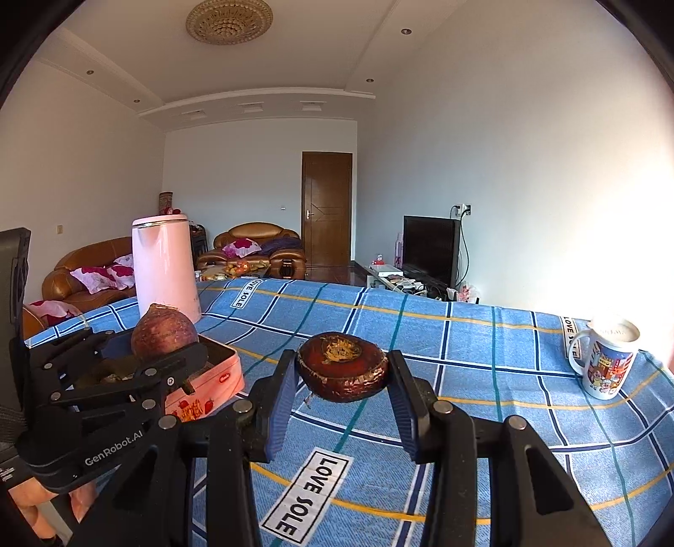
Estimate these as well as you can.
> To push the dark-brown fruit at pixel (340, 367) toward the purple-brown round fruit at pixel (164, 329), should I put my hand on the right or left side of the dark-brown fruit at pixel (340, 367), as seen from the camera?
Right.
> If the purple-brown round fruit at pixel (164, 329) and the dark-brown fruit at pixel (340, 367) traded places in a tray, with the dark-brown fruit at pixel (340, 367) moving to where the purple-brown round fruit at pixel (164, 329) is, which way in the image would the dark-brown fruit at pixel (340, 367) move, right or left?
Left.
